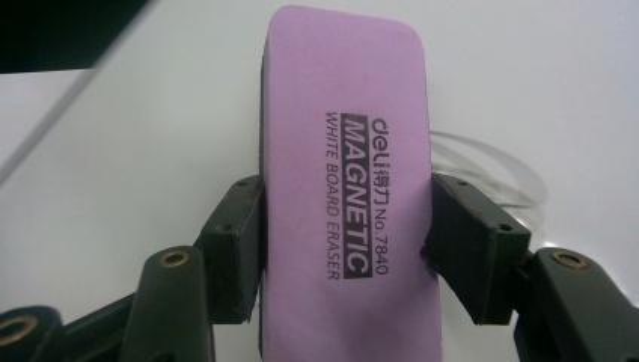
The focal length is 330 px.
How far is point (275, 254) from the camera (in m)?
0.08
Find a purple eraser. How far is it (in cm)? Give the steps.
Pixel: (351, 290)
Endpoints: (265, 184), (430, 184)
Size in pixels = 430 − 265 = 165 px
True size ≈ 4.5 cm
Distance = focal length × true size ÷ size in pixels = 330 × 4.5 ÷ 165 = 9.0 cm
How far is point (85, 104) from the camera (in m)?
0.18
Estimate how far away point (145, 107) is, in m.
0.17
